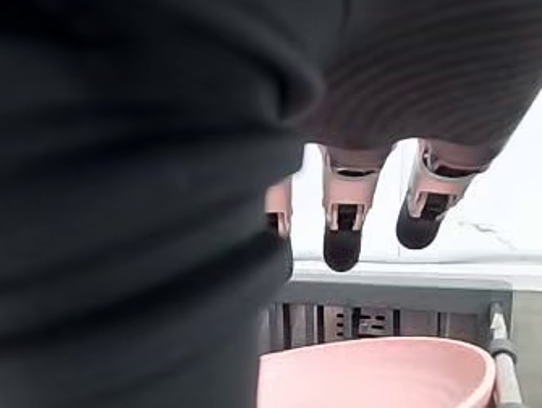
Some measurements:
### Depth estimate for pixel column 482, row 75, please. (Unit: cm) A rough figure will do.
8

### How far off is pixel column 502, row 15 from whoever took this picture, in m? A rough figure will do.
0.07

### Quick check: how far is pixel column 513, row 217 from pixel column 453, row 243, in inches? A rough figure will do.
2

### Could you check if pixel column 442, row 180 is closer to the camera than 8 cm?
No

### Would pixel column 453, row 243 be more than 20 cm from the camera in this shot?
Yes

